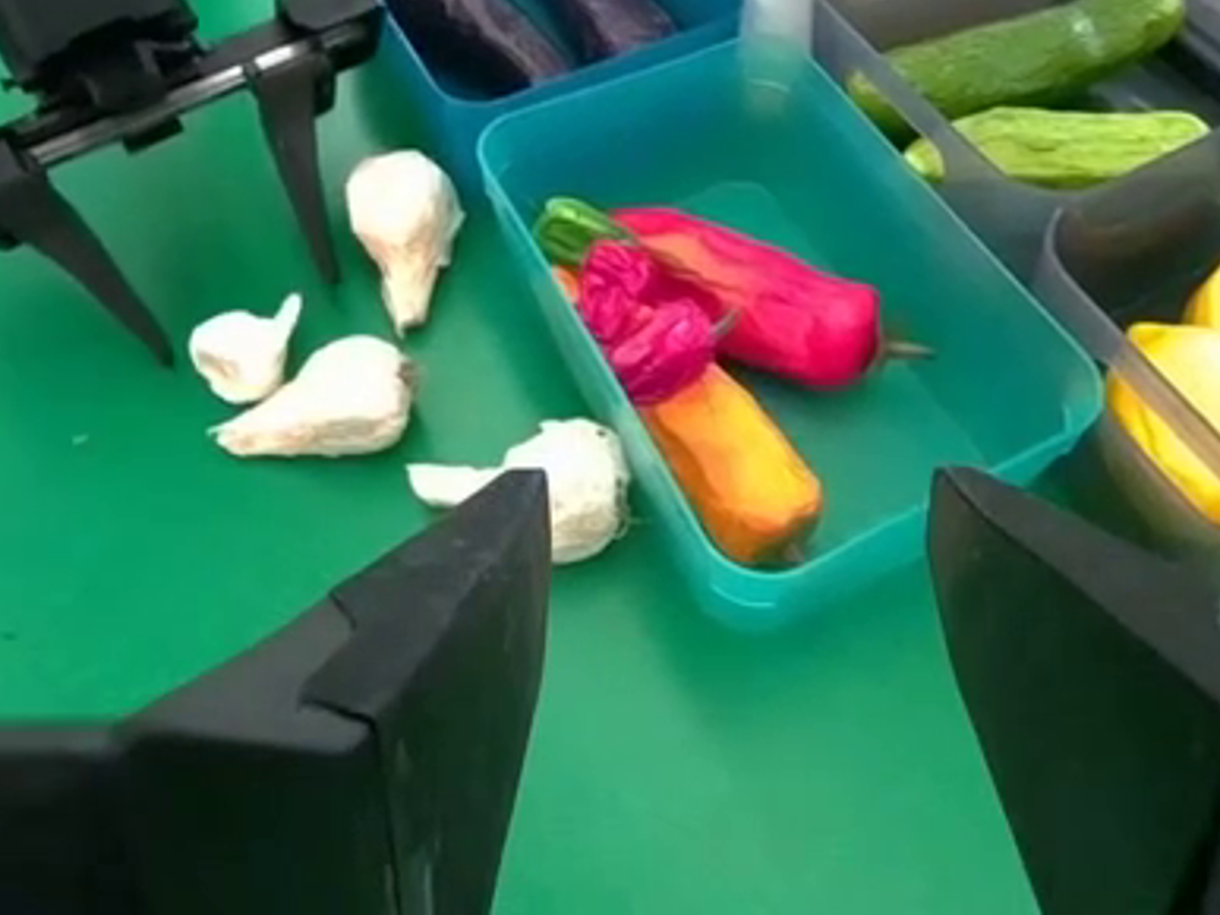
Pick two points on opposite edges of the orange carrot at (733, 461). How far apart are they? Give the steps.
True span ~ 5.7 cm
Opposite edges: (688, 389), (789, 549)
Apparent span = sqrt((789 - 688)**2 + (549 - 389)**2) = 189 px
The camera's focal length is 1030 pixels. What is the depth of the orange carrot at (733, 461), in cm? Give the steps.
Distance from the camera = focal length * true span / apparent span = 1030 * 5.7 / 189 = 31.1 cm
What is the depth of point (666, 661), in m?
0.307
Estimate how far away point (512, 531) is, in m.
0.088
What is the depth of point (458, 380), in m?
0.365
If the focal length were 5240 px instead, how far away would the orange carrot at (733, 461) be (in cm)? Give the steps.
Distance from the camera = focal length * true span / apparent span = 5240 * 5.7 / 189 = 158.0 cm
